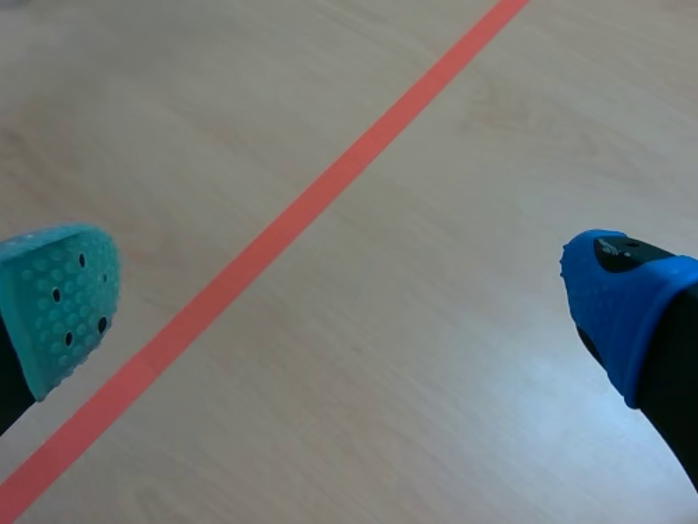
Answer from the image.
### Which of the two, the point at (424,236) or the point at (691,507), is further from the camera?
The point at (424,236).

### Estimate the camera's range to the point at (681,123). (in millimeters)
Roughly 370 mm.

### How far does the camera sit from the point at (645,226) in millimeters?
Roughly 335 mm.

